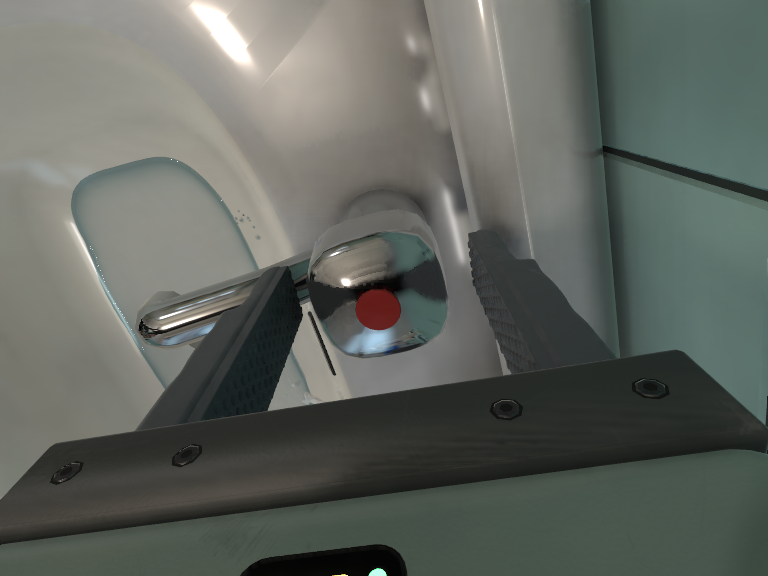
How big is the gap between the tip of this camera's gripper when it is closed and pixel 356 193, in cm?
6.1

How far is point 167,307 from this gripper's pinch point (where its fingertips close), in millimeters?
94

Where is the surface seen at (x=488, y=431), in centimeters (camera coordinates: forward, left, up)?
(6.4, -1.5, -2.0)

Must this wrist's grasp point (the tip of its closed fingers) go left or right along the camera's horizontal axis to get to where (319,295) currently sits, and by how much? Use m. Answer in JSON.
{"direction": "left", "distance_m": 0.022}

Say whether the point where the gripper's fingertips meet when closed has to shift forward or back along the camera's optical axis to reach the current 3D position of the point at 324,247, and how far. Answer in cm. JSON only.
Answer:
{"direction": "back", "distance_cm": 2.7}

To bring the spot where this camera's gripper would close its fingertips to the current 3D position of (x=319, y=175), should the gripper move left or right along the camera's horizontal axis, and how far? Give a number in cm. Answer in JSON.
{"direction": "left", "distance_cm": 3.1}

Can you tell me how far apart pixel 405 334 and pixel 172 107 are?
0.235 metres

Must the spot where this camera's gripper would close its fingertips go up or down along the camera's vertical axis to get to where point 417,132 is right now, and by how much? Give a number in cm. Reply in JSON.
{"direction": "up", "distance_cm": 6.9}

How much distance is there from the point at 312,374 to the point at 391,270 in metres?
0.284

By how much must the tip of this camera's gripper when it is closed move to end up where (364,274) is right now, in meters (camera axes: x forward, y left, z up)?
(-0.033, 0.006, 0.000)

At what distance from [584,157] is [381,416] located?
5.64 inches

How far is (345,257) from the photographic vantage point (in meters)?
0.154

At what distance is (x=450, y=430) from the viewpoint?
2.57 inches

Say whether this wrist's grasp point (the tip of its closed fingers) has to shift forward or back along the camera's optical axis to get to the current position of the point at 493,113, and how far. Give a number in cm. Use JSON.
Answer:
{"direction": "back", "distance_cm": 2.1}

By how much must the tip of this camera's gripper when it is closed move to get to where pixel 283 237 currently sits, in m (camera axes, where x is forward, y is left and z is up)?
(0.069, 0.056, 0.024)

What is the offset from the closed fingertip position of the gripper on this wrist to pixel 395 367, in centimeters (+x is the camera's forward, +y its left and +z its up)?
(8.4, -0.8, -5.3)

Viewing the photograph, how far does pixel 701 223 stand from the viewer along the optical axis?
0.130 meters

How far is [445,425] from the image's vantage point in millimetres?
66

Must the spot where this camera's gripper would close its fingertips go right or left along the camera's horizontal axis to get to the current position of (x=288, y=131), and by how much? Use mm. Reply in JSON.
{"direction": "left", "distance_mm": 45}

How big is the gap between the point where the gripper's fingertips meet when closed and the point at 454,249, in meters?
0.067
